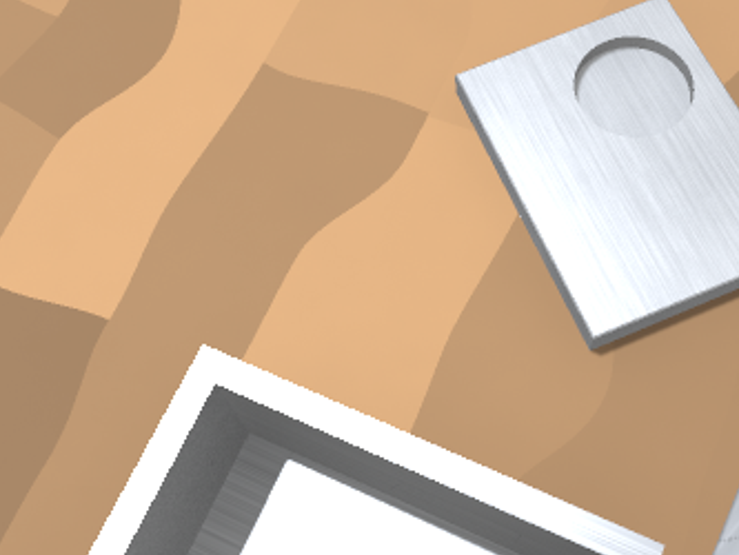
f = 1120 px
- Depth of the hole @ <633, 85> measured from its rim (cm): 0.6
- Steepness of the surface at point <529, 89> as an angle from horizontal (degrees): 0
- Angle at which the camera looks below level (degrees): 67
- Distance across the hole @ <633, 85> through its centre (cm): 3.4
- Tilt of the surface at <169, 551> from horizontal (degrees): 90
